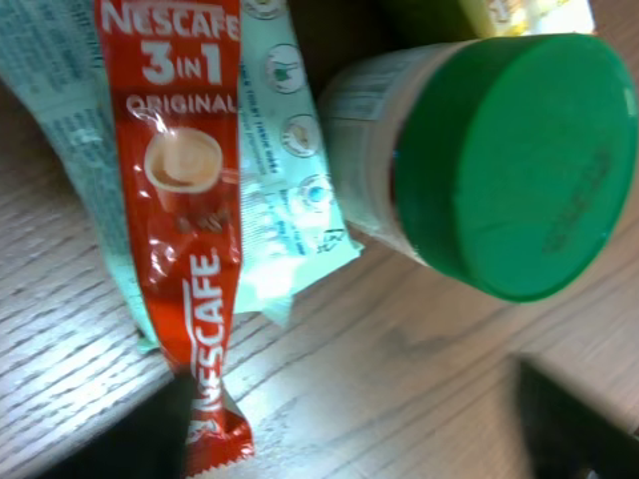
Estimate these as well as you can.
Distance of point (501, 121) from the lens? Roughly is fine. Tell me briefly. About 91 millimeters.
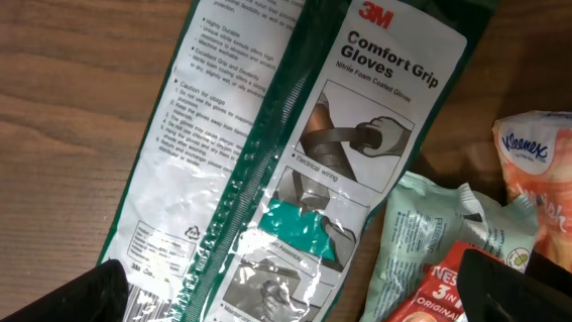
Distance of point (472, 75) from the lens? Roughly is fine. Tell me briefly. About 178 millimeters.
